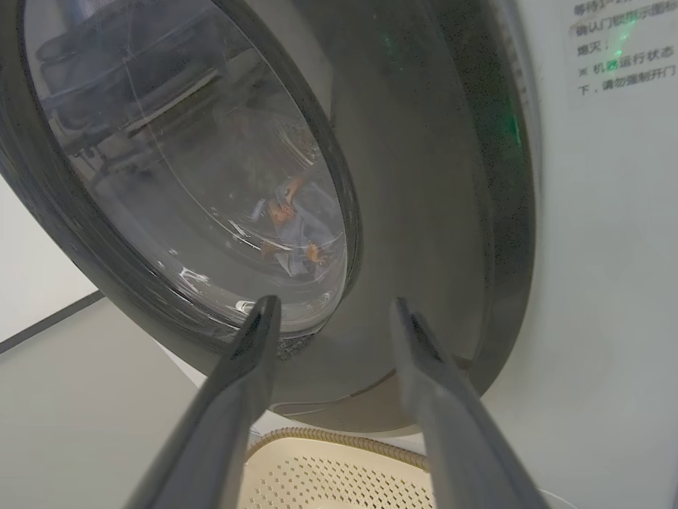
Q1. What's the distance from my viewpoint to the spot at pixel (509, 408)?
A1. Approximately 0.241m.

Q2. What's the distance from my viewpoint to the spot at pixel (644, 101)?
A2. Approximately 0.117m.

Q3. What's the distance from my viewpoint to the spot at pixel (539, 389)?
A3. Approximately 0.218m.

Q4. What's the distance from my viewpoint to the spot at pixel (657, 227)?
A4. Approximately 0.138m.

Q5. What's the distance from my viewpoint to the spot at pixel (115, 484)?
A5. Approximately 0.637m.

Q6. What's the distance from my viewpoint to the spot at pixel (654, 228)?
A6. Approximately 0.138m.

